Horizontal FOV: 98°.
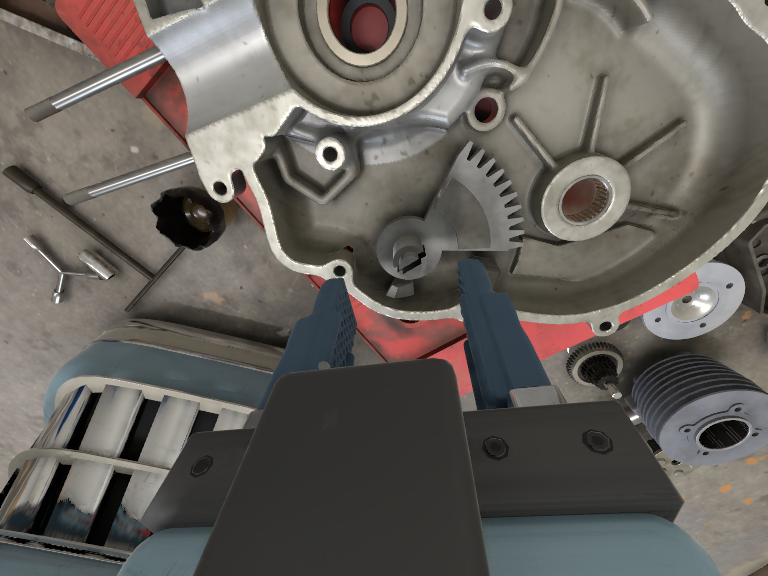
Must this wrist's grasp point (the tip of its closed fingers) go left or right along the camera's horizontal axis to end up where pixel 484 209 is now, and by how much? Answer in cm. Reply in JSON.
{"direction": "right", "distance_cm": 5.1}

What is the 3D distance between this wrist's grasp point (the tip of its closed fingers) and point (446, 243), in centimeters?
6.9

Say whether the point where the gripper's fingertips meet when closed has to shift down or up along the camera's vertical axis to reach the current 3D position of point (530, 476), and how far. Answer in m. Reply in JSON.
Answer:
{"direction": "down", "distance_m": 0.029}

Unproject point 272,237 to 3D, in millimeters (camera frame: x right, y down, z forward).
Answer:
(-65, -29, 193)

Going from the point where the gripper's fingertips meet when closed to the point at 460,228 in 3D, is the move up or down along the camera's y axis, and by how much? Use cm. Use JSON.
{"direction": "up", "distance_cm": 3.9}

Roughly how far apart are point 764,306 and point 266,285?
2.393 feet

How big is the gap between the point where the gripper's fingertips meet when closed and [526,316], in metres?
0.095

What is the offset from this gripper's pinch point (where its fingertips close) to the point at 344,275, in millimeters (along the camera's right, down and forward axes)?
(-33, -10, 45)

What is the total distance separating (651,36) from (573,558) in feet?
0.753

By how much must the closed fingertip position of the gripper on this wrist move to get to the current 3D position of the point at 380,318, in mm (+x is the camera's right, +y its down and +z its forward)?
(-13, 26, 156)

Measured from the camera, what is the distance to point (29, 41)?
0.391 meters

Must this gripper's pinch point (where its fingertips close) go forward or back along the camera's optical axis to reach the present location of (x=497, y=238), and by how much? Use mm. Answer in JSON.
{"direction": "forward", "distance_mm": 51}

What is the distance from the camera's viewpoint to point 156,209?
1.308 feet

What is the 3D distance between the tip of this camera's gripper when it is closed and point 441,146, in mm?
99

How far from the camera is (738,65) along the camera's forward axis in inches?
6.24

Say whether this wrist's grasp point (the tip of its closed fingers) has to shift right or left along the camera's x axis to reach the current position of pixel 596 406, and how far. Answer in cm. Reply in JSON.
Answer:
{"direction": "right", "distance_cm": 3.2}

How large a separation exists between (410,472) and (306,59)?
192 mm

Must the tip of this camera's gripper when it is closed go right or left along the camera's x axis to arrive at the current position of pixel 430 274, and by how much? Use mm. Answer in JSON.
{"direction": "right", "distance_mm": 24}

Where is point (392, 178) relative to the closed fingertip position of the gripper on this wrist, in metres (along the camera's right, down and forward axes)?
(-0.004, -0.071, 0.051)

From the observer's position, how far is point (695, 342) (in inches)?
20.85
